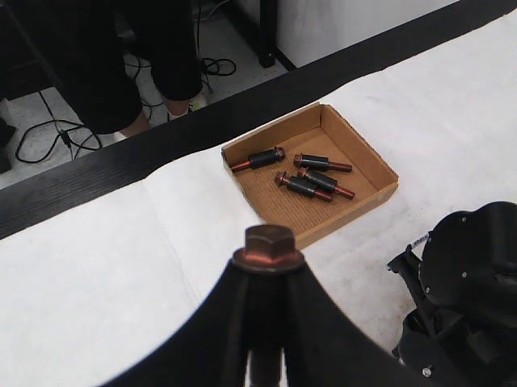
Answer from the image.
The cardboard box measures 0.162 m across.
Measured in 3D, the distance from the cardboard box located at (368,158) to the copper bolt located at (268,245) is 0.411 m.
